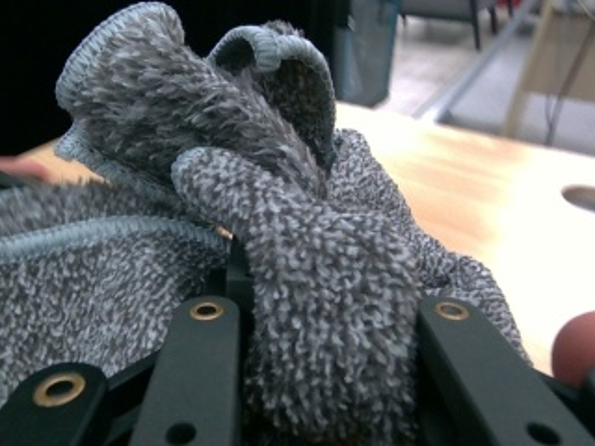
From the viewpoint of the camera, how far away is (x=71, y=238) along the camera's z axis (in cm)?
9.2

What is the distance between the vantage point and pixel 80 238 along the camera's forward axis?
93 mm

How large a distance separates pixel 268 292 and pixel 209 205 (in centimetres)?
2.5

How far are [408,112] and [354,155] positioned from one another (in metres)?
2.012

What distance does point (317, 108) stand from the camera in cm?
12.8

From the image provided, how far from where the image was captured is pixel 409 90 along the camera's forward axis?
2271 millimetres

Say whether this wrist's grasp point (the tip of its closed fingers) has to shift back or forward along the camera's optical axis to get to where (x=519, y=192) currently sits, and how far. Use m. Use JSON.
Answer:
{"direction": "forward", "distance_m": 0.282}

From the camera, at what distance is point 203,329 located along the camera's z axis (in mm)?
67

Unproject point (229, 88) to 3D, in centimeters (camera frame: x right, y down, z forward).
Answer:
(-1.6, -3.3, 9.7)

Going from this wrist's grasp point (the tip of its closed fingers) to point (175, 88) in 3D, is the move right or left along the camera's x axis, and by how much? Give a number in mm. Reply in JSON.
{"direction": "left", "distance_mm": 30}

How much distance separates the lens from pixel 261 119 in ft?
0.325

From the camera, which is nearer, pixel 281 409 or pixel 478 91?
pixel 281 409

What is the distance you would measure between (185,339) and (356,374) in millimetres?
28

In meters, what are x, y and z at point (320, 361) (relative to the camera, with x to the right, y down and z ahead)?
(0.004, 0.023, 0.067)

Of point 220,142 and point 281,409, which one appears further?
point 220,142

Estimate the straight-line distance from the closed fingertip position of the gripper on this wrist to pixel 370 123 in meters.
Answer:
0.435

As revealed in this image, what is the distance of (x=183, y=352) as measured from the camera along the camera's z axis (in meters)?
0.061

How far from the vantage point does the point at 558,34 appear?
4.264 feet

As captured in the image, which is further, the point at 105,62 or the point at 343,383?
the point at 105,62

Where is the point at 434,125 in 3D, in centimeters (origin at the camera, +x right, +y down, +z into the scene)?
(16.7, -12.0, 50.8)

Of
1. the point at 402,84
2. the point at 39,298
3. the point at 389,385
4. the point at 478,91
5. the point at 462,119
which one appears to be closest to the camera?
the point at 389,385

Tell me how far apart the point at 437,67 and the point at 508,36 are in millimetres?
1057

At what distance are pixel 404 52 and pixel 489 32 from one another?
2.792ft

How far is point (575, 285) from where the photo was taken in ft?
0.992

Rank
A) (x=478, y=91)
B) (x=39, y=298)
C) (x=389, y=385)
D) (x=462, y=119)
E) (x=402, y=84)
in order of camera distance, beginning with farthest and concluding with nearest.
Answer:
(x=402, y=84), (x=478, y=91), (x=462, y=119), (x=39, y=298), (x=389, y=385)

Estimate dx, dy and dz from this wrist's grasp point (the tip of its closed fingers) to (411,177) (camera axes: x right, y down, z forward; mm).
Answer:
(113, -52, 303)

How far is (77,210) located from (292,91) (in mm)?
68
